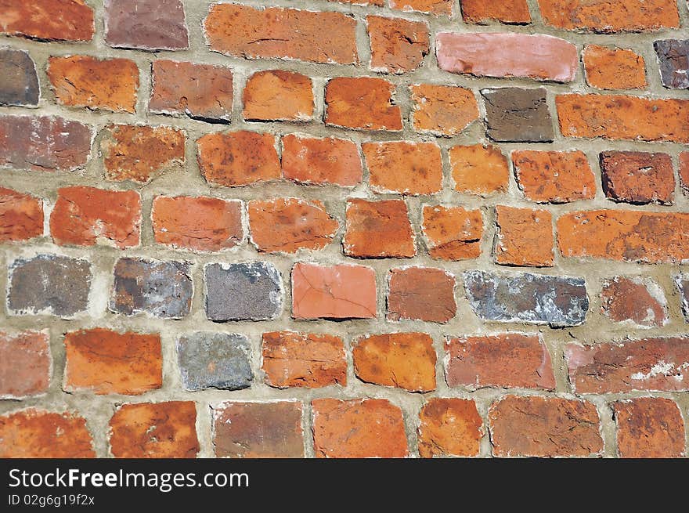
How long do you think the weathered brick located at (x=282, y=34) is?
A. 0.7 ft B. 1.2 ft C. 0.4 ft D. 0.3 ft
A. 0.7 ft
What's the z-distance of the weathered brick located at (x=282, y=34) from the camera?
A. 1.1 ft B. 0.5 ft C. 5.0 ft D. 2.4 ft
C. 5.0 ft
